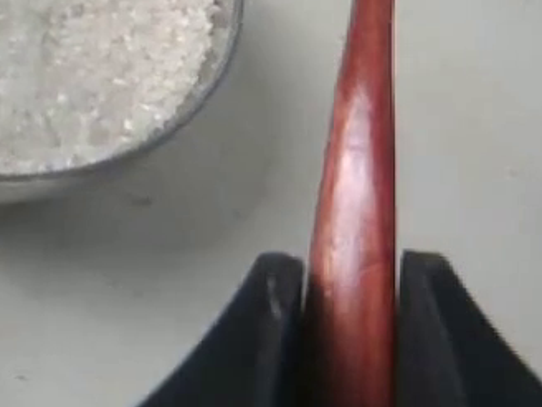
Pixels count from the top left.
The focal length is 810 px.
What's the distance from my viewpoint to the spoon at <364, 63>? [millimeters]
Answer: roughly 116 millimeters
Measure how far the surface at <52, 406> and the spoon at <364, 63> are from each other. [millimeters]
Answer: roughly 174 millimeters
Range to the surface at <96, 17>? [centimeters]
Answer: roughly 24.3 centimeters
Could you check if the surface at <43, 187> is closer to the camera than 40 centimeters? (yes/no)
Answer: yes
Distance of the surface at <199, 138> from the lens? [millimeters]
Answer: roughly 300 millimeters
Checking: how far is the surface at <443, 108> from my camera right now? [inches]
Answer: roughly 14.3 inches
